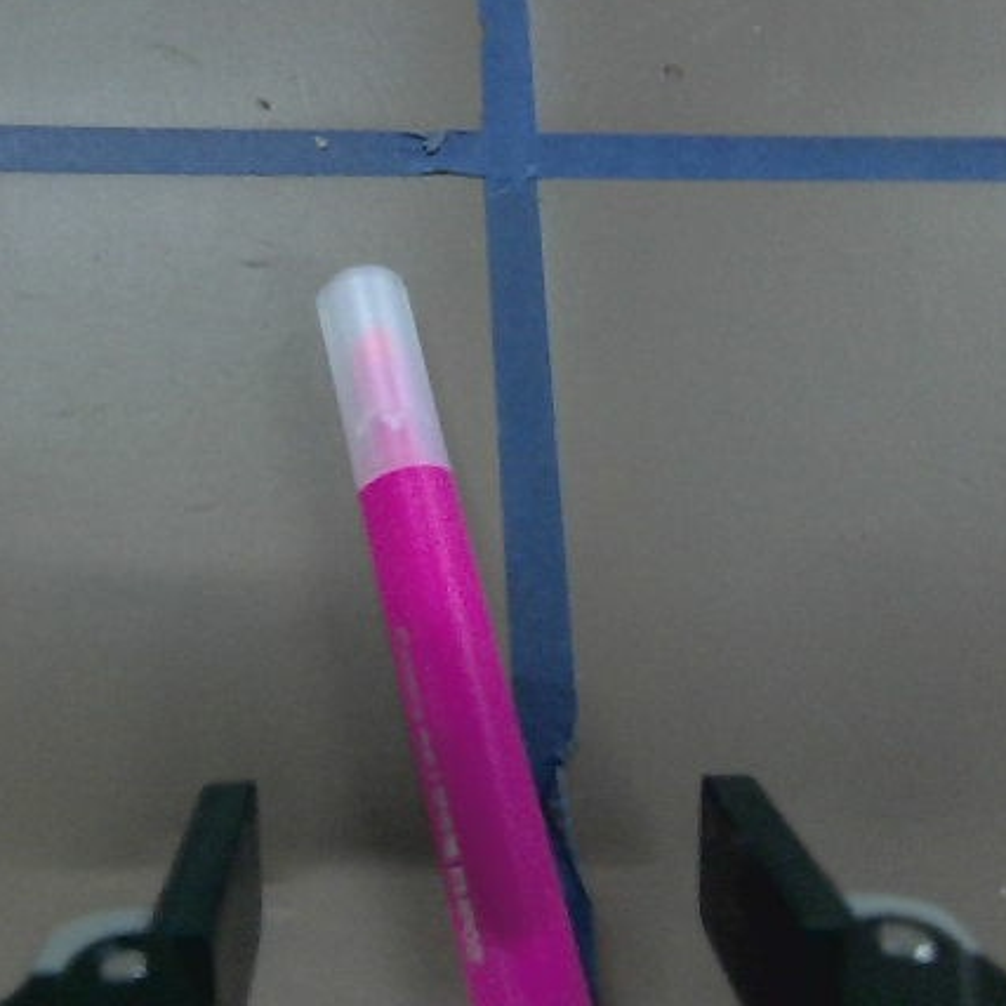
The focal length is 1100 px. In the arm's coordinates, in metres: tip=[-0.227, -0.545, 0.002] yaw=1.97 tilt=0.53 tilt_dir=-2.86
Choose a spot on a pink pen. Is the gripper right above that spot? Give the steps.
Pink pen: at (519, 952)
Going straight down, the gripper lands at: (476, 835)
Gap right in the image ≈ 0.004 m
Gap up in the image ≈ -0.016 m
Image right, in the arm's axes = (cos(yaw), sin(yaw)) = (cos(1.97), sin(1.97)) = (-0.389, 0.921)
Image up, in the arm's axes = (-sin(yaw), cos(yaw)) = (-0.921, -0.389)
Move = gap right * image right + gap up * image up = 0.004 * (-0.389, 0.921) + (-0.016) * (-0.921, -0.389) = (0.013, 0.010) m
New position = tip + move = (-0.227, -0.545) + (0.013, 0.010) = (-0.214, -0.535) m
Distance to move = sqrt(0.013^2 + 0.010^2) = 0.016 m
Lined up (within 0.02 m)? 0.016 < 0.02, so yes
